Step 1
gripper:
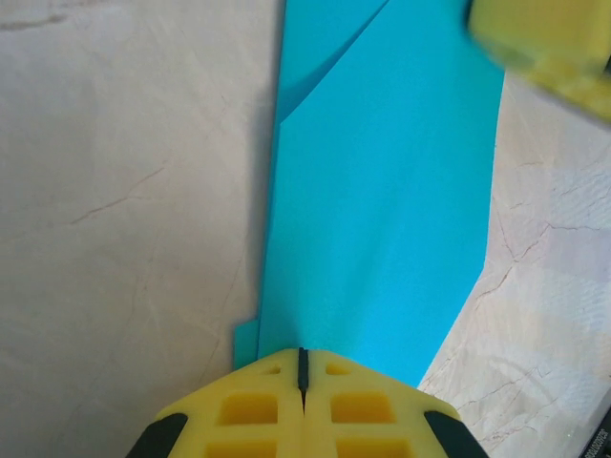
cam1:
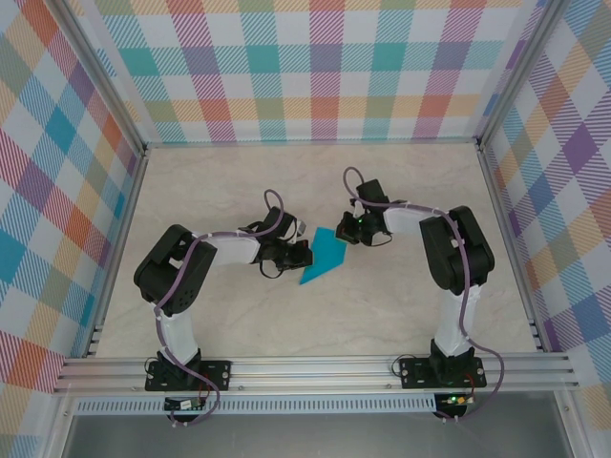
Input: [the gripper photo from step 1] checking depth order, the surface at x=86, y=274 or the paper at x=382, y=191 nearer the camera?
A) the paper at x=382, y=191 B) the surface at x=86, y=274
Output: B)
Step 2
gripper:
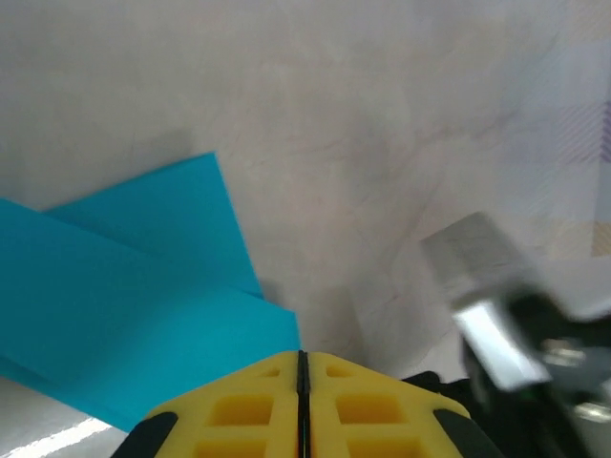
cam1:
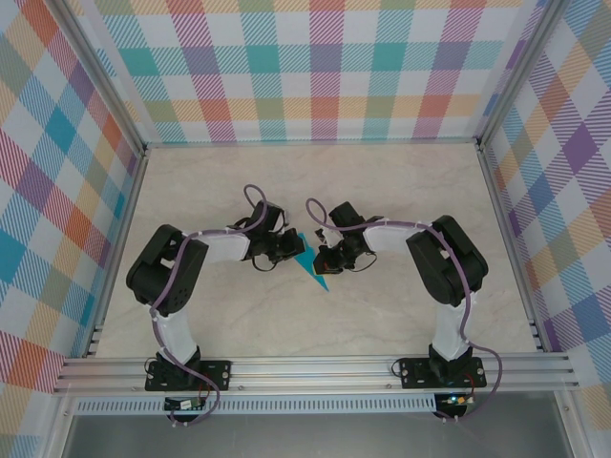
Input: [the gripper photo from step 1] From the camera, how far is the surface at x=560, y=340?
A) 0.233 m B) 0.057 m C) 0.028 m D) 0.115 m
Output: A)
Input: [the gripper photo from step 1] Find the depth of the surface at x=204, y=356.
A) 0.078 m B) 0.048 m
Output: A)
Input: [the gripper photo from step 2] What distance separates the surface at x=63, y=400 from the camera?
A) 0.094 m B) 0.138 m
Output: A)
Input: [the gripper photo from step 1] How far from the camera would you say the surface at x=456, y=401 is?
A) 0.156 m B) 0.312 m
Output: A)
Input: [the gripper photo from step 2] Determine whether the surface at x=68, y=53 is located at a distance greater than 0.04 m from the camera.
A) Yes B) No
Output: A)
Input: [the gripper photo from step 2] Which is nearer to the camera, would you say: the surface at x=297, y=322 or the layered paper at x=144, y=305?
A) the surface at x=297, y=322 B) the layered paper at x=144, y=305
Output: B)
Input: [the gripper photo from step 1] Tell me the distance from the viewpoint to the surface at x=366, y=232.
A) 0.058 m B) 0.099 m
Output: B)
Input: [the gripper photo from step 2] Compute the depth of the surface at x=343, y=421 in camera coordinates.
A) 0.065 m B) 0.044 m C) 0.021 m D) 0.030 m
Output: A)
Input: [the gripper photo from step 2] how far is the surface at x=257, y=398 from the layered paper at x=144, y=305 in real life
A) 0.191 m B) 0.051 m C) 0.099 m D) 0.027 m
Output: B)
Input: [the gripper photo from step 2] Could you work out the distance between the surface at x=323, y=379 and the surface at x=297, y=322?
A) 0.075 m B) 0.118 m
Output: A)
